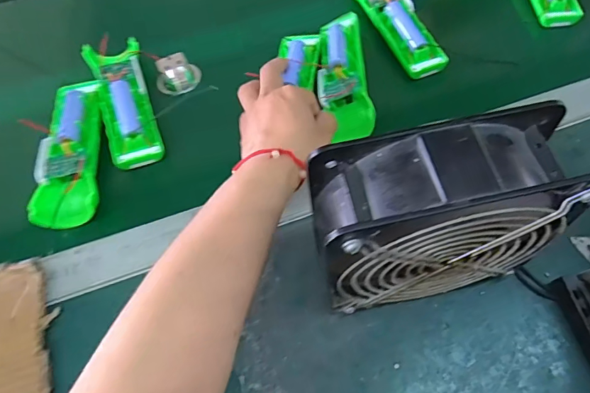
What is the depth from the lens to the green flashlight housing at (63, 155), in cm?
40.3
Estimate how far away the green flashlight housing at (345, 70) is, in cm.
43.0
